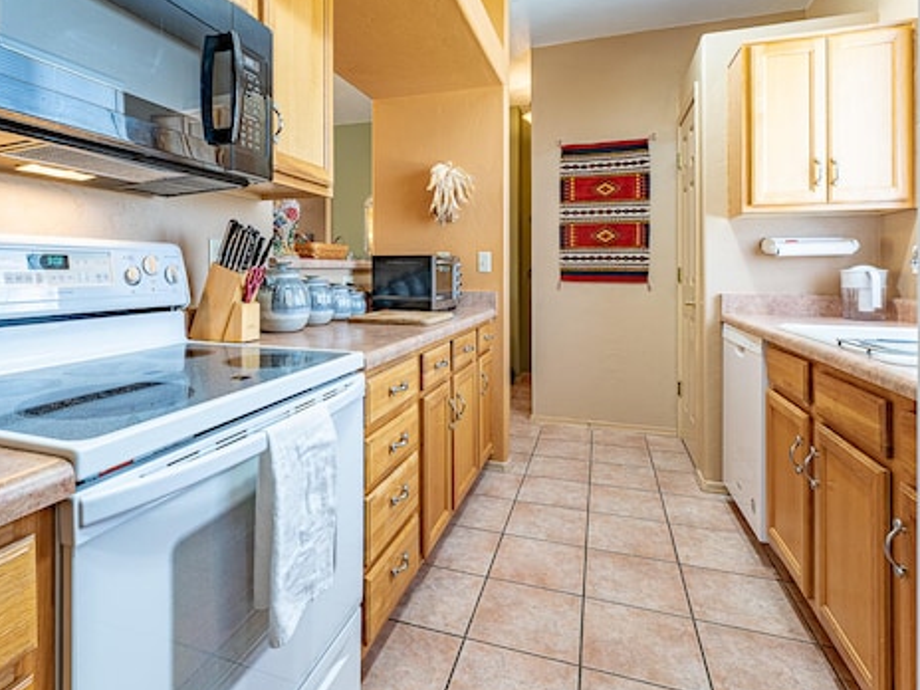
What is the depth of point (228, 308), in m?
1.501
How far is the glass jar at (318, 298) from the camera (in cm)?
198.4
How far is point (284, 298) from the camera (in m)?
1.696
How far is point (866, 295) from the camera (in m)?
2.291
